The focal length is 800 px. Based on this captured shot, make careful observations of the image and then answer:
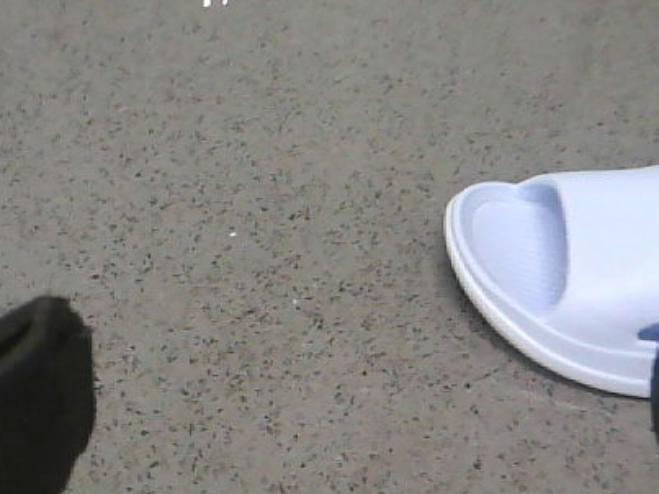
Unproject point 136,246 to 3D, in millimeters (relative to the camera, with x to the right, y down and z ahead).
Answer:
(-85, -1, 366)

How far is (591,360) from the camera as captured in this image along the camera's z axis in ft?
1.016

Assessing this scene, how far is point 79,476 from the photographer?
0.292 metres

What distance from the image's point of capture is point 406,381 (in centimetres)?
32.1

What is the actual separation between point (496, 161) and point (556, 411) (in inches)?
5.88

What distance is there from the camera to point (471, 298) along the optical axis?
0.329m

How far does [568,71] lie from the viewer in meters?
0.477

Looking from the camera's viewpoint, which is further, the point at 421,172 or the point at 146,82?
the point at 146,82

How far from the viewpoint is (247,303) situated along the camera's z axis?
346 mm

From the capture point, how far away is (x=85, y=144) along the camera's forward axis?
0.412m

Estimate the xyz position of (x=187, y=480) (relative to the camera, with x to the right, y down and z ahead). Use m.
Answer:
(-0.049, 0.080, 0.292)

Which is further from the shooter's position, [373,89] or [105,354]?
[373,89]

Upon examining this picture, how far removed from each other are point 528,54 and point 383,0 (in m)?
0.106

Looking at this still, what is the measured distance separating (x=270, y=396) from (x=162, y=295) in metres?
0.068

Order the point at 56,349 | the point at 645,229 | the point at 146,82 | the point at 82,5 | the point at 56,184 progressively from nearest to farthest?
1. the point at 56,349
2. the point at 645,229
3. the point at 56,184
4. the point at 146,82
5. the point at 82,5

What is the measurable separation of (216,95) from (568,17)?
24.7 centimetres

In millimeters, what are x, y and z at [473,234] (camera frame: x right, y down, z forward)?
(62, -5, 344)

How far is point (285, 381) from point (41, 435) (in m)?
0.228

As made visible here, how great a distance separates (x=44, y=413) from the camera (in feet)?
0.312

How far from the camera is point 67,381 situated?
0.099 meters

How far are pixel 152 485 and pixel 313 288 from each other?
10.3cm

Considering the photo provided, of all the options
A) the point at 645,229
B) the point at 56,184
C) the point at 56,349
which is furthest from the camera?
the point at 56,184
